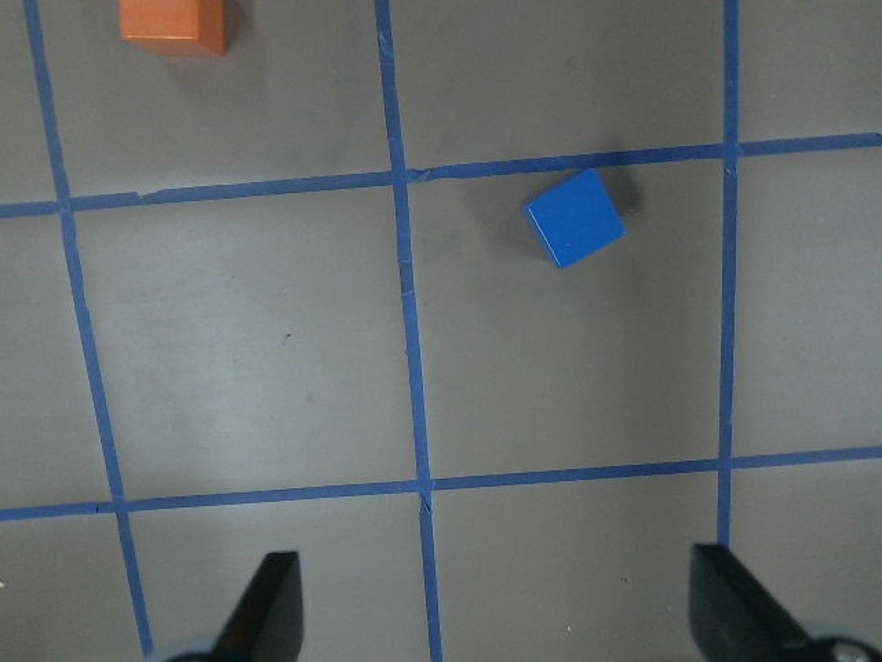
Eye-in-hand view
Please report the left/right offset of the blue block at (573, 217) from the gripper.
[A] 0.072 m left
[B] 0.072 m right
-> [B] 0.072 m right
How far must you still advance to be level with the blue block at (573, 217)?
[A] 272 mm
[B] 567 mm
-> [A] 272 mm
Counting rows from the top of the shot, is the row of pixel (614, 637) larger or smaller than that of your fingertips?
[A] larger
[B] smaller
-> [A] larger
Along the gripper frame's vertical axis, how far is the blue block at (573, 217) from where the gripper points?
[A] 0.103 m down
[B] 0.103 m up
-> [B] 0.103 m up
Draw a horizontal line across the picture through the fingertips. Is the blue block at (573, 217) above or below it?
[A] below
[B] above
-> [B] above
